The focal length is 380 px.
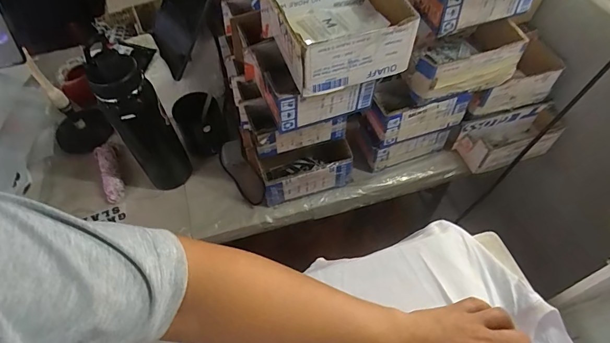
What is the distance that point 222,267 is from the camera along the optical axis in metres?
0.311

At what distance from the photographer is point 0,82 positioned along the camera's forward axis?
2.314 ft

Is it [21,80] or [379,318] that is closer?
[379,318]

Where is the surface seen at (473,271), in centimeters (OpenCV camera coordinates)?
(21.1, 12.5, 47.7)

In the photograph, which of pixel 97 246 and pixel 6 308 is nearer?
pixel 6 308

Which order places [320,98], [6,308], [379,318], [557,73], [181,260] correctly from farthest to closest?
[557,73]
[320,98]
[379,318]
[181,260]
[6,308]

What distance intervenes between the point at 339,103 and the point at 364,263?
227 mm

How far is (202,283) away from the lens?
0.303 meters

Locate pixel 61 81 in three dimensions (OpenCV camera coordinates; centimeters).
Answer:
(-52.9, -19.6, 82.6)

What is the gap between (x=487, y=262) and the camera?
1.584 feet

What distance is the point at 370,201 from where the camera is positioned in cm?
71.3

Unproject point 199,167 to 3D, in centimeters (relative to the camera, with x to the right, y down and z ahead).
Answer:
(-20.5, -0.8, 73.5)

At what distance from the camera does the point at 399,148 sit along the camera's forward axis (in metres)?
0.683

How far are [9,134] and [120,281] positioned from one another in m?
0.641

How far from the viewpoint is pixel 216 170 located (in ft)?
2.368

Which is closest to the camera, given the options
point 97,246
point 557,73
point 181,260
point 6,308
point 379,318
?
point 6,308

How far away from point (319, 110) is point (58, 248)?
38.2 centimetres

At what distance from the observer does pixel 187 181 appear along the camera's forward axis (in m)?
0.713

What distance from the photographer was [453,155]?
0.733 m

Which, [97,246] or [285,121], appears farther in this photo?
[285,121]

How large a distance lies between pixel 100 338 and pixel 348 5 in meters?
0.500

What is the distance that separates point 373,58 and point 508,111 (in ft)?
1.154

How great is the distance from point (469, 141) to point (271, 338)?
534 millimetres
